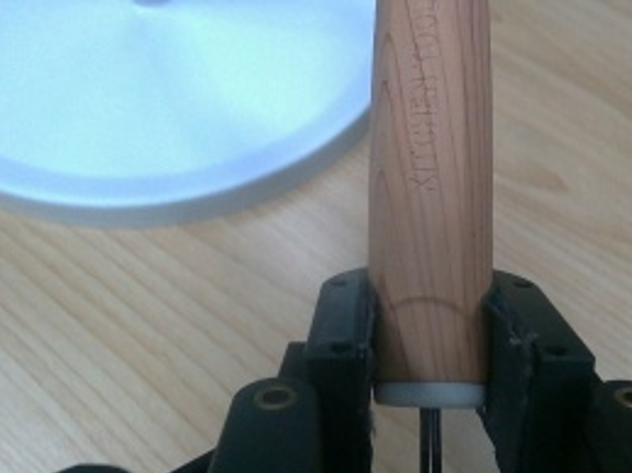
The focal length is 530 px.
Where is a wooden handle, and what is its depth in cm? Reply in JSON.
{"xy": [433, 76], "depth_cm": 9.5}
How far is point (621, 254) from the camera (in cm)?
19.1
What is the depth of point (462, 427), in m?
0.16
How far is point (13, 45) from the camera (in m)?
0.20
